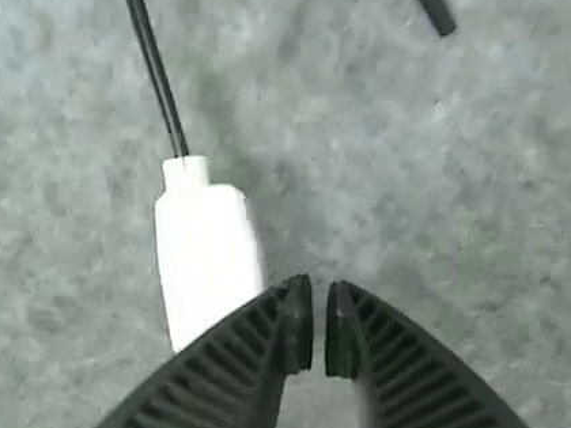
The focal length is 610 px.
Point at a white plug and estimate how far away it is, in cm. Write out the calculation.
Location: (211, 266)
Edges: (158, 258), (257, 242)
Span in the image = √((257 − 158)² + (258 − 242)²) = 100 px
True span ≈ 2.3 cm
Depth = focal length × true span / span in the image = 610 × 2.3 / 100 = 14.0 cm
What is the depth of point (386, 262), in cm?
16.7
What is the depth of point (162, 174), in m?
0.156
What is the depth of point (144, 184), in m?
0.156
